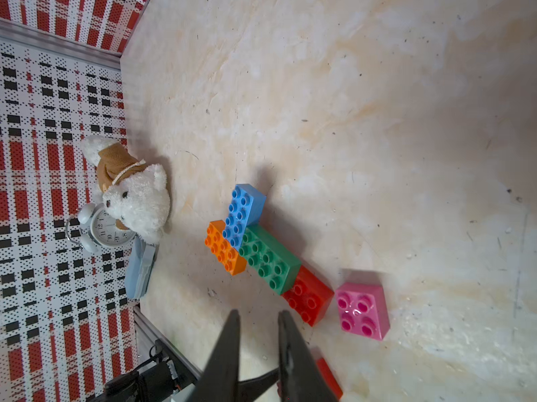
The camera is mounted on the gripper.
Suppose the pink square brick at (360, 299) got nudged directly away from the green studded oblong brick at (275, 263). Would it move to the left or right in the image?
right

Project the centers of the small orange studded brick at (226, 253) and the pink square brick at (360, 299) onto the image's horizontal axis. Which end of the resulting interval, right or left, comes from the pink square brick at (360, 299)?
right

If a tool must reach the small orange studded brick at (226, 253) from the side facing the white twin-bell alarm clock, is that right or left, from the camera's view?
left

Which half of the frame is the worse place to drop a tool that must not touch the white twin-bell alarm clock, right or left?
left

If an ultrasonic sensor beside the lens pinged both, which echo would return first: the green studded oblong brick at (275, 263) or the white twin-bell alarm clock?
the green studded oblong brick

